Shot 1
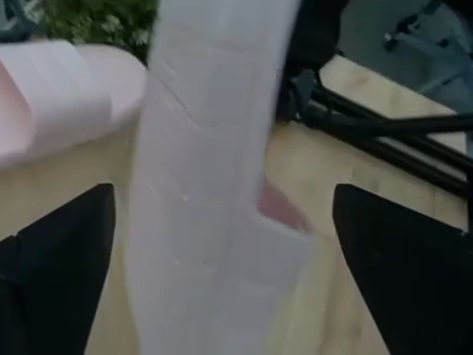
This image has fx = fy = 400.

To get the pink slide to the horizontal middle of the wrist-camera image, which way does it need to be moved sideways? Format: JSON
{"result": "right"}
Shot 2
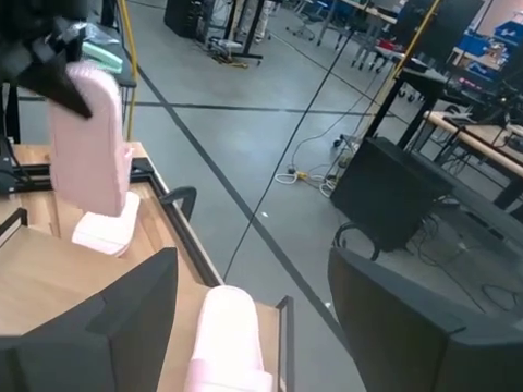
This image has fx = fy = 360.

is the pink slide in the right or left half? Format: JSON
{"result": "left"}
